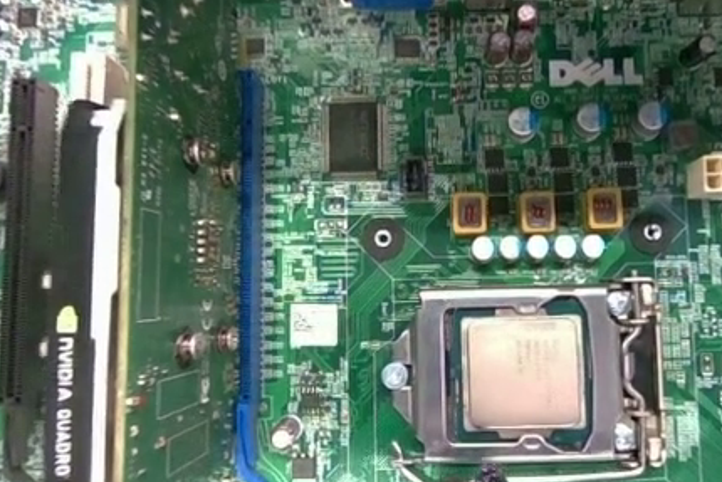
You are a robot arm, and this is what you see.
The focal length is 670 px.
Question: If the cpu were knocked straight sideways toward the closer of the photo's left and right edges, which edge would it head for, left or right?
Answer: Right.

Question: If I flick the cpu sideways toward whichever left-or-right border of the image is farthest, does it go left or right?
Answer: Left.

